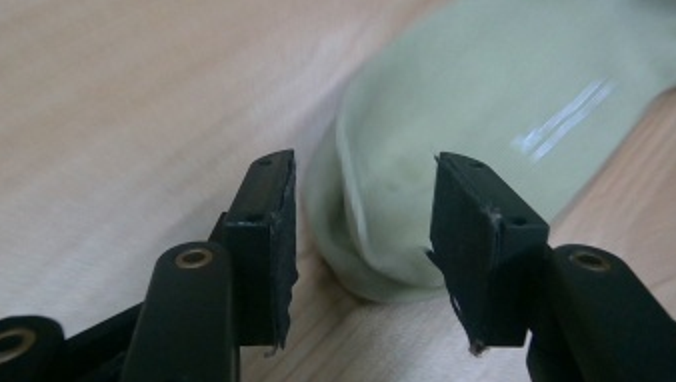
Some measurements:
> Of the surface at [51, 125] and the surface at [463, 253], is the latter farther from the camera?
Nope
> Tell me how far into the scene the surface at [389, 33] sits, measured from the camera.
16.7 cm
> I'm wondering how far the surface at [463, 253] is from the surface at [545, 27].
12.8 cm
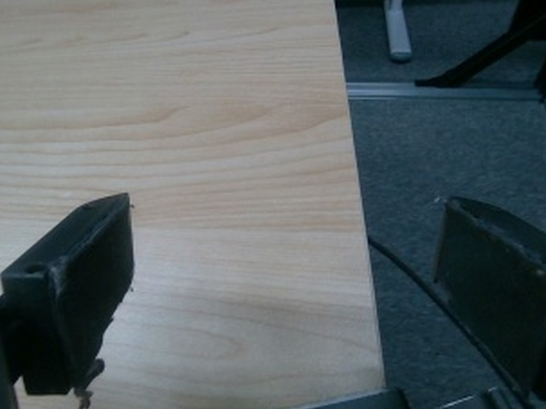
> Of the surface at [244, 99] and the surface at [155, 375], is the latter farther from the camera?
Nope
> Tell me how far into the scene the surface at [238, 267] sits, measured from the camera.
14.7 cm
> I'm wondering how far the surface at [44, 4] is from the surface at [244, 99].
25.8 cm
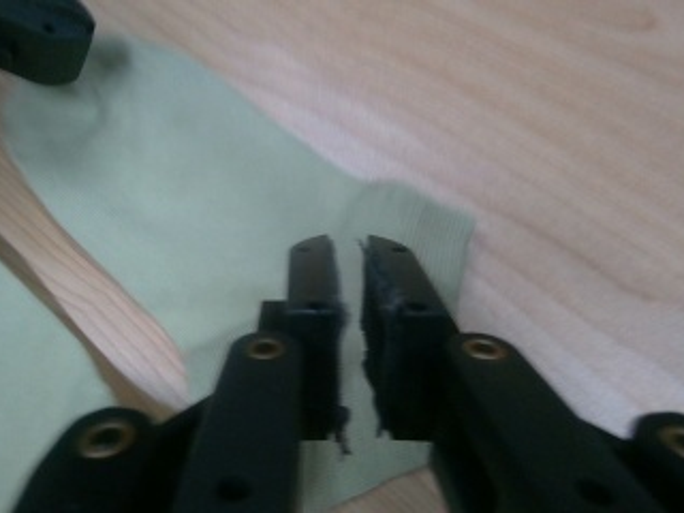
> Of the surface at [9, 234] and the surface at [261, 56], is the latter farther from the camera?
Yep
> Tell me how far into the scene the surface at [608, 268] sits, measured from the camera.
14.4 cm
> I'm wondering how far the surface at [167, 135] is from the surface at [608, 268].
15.0 cm
